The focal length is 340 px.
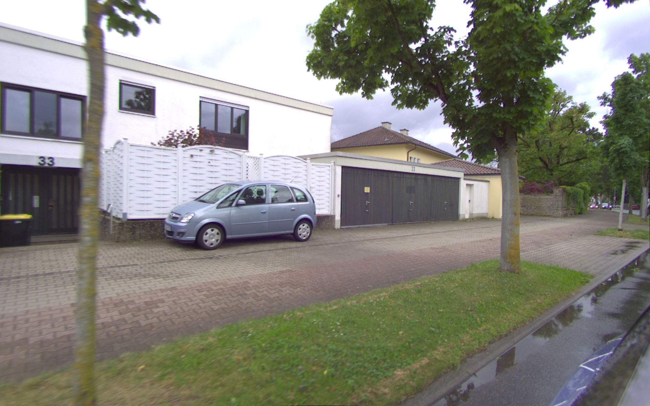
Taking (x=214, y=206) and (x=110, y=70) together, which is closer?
(x=110, y=70)

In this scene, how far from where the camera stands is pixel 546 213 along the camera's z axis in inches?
984

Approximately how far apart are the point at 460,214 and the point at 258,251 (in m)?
14.5

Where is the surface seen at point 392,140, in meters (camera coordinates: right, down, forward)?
(6.85, -5.38, 32.03)

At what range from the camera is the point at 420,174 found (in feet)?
53.2

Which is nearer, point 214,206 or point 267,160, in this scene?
point 214,206

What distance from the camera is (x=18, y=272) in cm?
528

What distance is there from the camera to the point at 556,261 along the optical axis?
7861 millimetres

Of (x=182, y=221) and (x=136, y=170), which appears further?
(x=136, y=170)

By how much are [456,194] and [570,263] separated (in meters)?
11.1

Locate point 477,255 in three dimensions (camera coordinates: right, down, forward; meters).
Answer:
(3.76, 1.31, 8.07)

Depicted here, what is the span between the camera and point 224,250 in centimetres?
757

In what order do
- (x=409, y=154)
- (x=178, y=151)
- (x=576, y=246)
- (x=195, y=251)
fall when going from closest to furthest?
(x=195, y=251) < (x=178, y=151) < (x=576, y=246) < (x=409, y=154)

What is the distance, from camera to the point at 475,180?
19.7m

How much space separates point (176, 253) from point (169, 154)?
3.11 metres

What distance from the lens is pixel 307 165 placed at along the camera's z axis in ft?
39.1

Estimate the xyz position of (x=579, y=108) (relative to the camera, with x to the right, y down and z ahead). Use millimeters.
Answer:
(23530, -7950, 30519)

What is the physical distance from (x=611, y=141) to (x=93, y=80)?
790 inches

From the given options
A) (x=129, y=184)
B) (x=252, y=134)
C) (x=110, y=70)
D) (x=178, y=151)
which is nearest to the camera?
(x=110, y=70)

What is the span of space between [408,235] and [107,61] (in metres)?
10.3

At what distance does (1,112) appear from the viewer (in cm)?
1117

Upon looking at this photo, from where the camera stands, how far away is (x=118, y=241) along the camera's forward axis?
8.02 metres

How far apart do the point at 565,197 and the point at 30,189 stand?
30.6 meters
